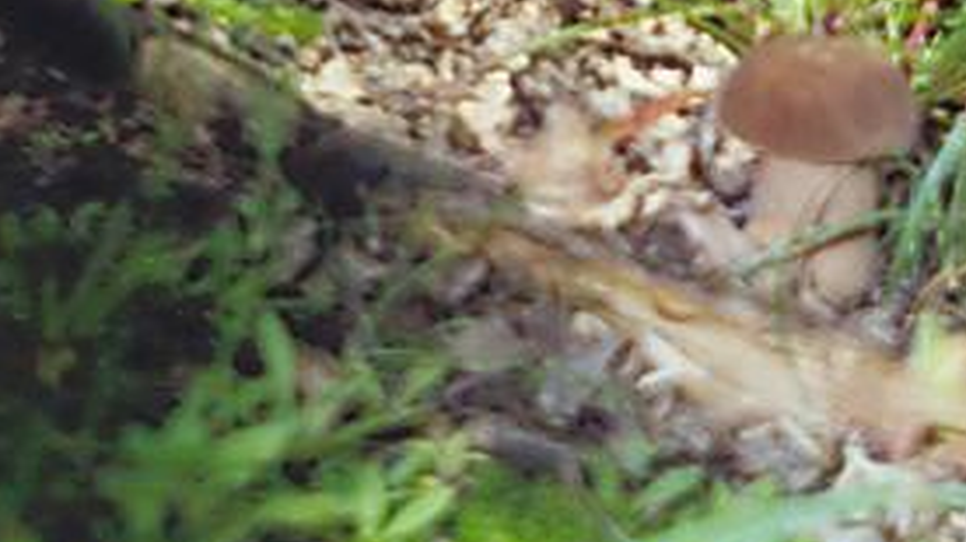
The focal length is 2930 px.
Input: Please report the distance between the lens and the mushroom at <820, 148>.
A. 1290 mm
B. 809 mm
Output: A
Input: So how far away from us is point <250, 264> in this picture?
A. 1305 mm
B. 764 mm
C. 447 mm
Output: A
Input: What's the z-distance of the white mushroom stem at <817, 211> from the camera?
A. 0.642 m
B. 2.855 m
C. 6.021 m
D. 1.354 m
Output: D
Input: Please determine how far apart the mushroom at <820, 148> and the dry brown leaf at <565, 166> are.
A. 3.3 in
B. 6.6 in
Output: B
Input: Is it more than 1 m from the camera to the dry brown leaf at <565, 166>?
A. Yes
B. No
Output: A
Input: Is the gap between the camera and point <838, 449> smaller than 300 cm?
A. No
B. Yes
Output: B
